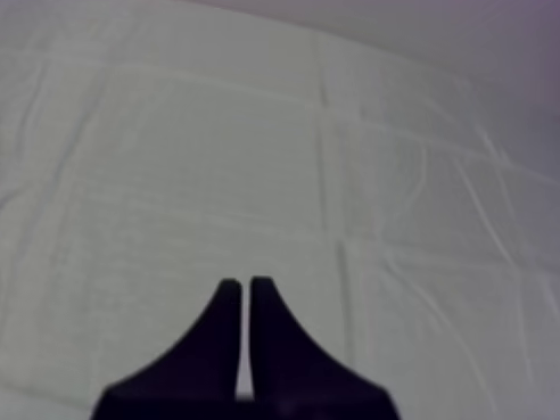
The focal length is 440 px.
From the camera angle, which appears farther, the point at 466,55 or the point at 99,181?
the point at 466,55

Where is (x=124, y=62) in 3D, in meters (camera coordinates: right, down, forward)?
(-0.172, -0.166, 0.453)

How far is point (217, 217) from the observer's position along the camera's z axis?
345mm

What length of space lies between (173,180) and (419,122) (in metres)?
0.318

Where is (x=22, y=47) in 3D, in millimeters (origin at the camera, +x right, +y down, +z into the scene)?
(-303, -193, 432)

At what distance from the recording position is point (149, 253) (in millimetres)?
307

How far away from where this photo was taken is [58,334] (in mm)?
246

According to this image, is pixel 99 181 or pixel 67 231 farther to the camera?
pixel 99 181

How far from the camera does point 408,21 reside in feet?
1.966

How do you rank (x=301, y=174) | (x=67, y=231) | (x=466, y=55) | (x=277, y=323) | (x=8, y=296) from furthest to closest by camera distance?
1. (x=466, y=55)
2. (x=301, y=174)
3. (x=67, y=231)
4. (x=8, y=296)
5. (x=277, y=323)

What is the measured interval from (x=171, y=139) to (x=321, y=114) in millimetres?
170

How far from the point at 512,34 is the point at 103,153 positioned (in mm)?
623

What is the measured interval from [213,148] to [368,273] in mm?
176

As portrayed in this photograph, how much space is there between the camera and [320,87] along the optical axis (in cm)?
51.3

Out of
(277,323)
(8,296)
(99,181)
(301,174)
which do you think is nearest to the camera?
(277,323)

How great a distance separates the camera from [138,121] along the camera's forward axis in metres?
0.397

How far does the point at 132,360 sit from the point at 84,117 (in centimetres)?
24.1

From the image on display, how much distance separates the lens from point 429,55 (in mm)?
634

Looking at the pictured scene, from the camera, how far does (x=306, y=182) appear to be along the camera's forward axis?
1.304ft

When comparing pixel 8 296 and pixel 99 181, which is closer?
pixel 8 296

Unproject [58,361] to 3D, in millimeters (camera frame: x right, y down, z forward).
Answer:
(-134, 93, 234)

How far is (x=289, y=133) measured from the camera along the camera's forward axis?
43.7 centimetres

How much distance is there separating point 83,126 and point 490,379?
0.413 m
